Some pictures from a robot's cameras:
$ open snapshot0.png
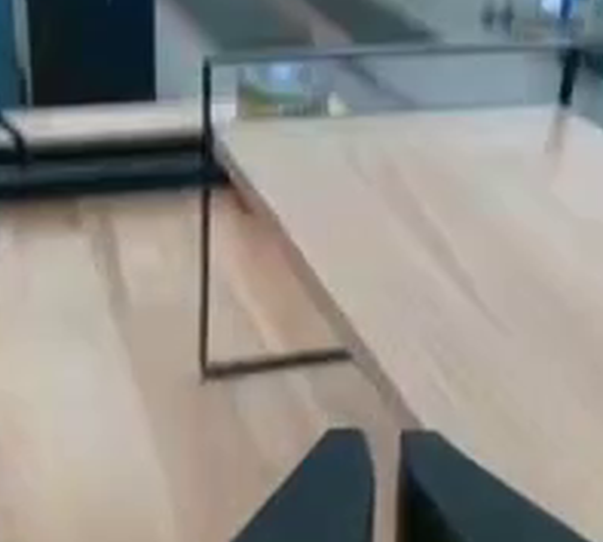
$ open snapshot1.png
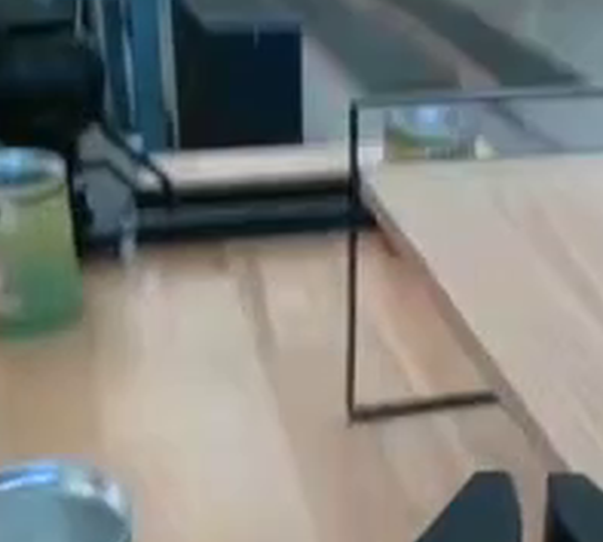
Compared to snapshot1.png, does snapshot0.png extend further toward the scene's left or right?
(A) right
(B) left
(A)
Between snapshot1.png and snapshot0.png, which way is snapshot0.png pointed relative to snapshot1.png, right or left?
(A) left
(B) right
(B)
